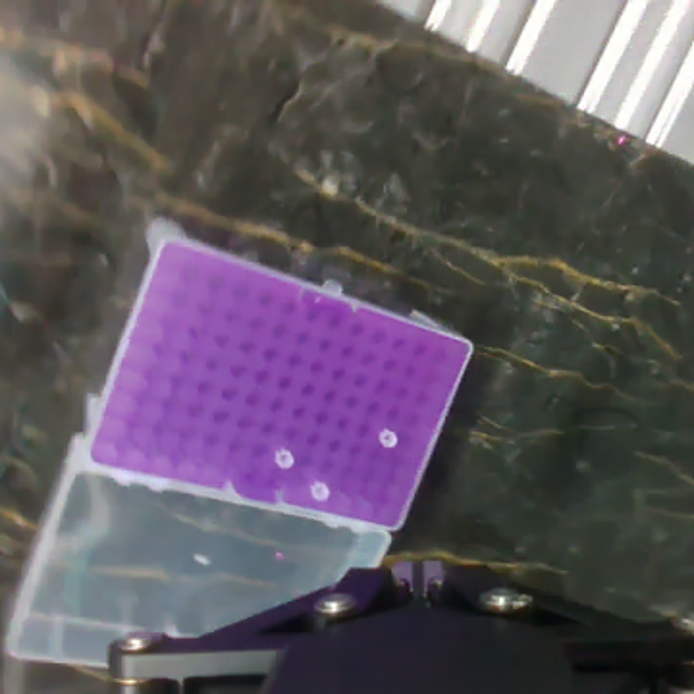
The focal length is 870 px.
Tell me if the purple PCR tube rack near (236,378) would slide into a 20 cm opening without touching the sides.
Yes.

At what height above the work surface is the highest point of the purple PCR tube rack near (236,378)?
4.4 cm.

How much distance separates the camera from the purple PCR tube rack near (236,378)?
29.9 cm.

